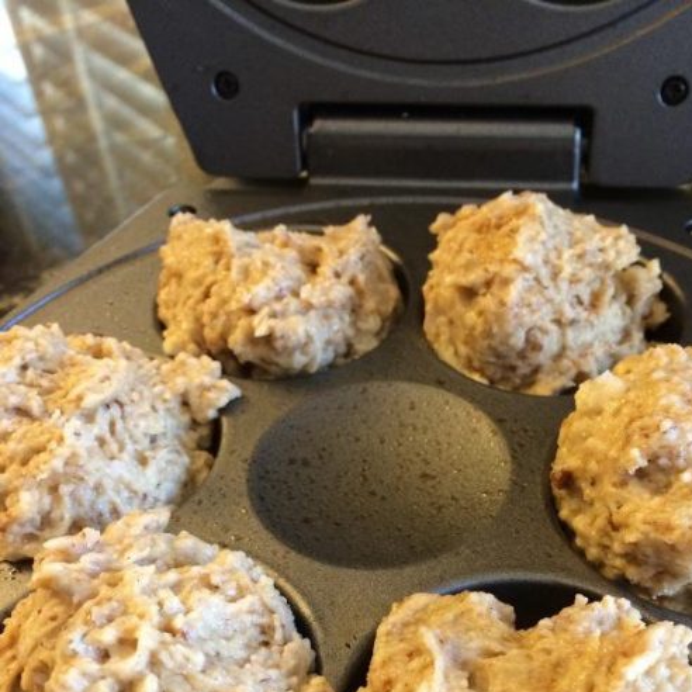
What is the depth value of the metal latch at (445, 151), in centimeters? 38
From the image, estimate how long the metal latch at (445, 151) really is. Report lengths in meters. 0.06
